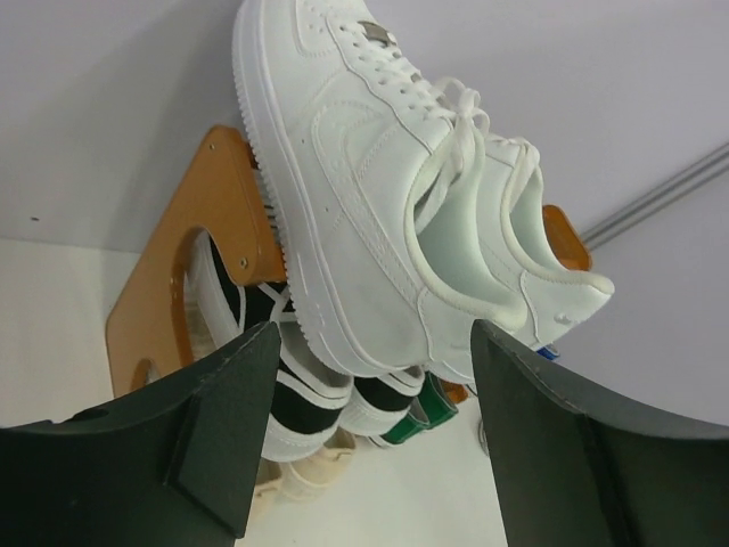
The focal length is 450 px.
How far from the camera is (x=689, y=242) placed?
2.470 feet

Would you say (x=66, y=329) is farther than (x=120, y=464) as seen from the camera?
Yes

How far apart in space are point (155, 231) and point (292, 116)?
174mm

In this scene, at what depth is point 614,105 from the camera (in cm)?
55.9

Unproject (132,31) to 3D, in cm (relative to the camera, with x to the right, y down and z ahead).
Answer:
(-17.3, -17.7, 32.0)

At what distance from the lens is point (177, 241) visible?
32.5cm

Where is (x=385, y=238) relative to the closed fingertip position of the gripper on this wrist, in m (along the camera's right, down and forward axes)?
(0.006, -0.036, 0.067)

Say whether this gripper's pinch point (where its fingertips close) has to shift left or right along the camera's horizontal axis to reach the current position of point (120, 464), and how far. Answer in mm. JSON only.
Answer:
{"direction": "left", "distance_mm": 34}

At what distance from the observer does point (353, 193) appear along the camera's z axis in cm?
22.5

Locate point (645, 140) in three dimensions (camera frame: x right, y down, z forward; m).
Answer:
(0.405, -0.197, 0.649)

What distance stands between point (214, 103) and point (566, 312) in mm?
336

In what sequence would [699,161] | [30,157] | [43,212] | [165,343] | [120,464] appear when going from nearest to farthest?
[120,464]
[165,343]
[30,157]
[43,212]
[699,161]

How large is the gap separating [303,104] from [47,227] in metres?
0.363

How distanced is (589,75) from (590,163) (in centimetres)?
19.2

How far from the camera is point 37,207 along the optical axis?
430mm

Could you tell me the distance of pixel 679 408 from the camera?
746 mm

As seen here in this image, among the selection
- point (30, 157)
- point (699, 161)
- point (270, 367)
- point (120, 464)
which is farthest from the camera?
point (699, 161)

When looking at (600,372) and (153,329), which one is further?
(600,372)

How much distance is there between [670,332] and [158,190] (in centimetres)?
82.3

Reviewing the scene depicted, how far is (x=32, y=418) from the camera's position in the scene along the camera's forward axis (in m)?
0.386

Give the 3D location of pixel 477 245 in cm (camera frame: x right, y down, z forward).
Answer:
(6.1, -1.6, 25.5)

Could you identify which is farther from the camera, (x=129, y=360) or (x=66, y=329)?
(x=66, y=329)

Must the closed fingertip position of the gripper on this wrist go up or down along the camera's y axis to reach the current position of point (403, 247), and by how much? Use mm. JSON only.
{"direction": "up", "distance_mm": 32}

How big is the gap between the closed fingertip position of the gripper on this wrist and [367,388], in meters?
0.218

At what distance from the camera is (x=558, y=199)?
2.410ft

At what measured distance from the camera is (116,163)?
41.6 centimetres

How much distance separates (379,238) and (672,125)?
0.635 metres
